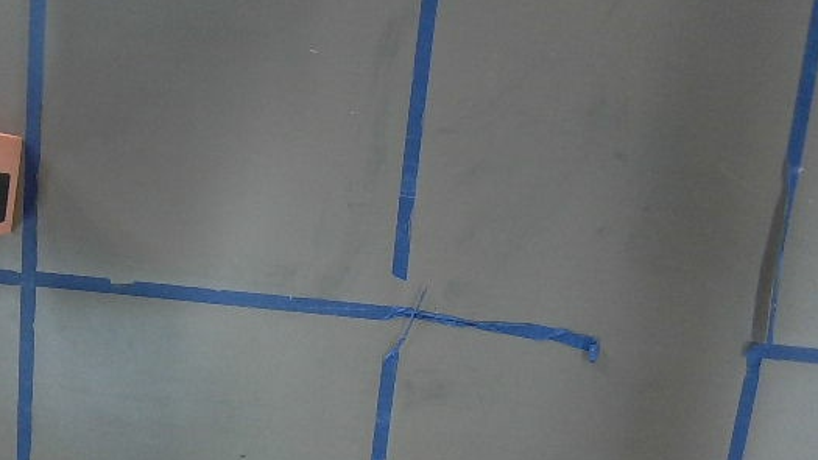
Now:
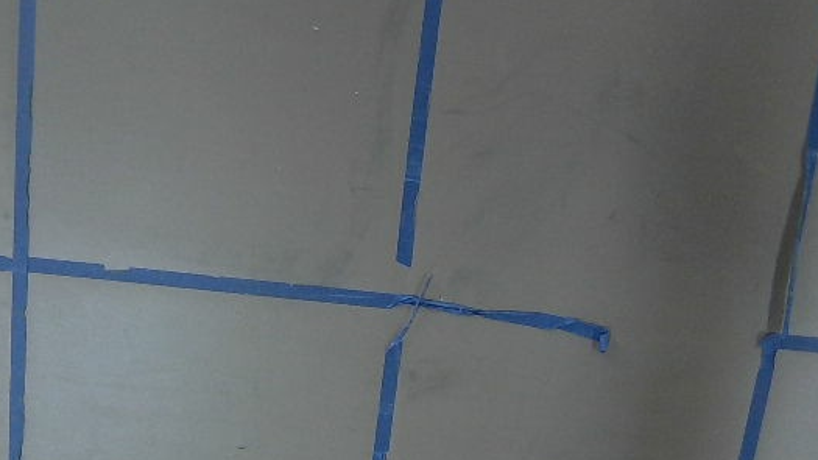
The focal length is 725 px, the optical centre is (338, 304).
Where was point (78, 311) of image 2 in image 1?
[84, 323]
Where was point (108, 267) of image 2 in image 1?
[113, 281]
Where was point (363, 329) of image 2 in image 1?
[361, 340]
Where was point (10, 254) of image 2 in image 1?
[18, 269]
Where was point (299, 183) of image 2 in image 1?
[298, 199]
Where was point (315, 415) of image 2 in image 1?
[314, 424]
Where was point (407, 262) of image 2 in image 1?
[402, 275]
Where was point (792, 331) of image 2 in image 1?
[776, 341]
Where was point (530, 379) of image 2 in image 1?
[523, 388]
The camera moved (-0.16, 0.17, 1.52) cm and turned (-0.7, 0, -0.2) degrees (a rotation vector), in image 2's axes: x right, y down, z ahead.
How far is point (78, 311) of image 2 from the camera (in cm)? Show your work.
Same point in image 1: (84, 323)
Lens distortion: small
Corrected for the turn = (84, 323) rotated by (0.7, 0, 0.2) degrees = (84, 313)
Shift in x = 84 − 78 = 6 px, too small to triangulate
Depth ≈ 47.3 cm
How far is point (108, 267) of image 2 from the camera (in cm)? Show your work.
Same point in image 1: (113, 281)
Lens distortion: small
Corrected for the turn = (113, 281) rotated by (0.7, 0, 0.2) degrees = (113, 271)
Shift in x = 113 − 108 = 5 px, too small to triangulate
Depth ≈ 46.7 cm
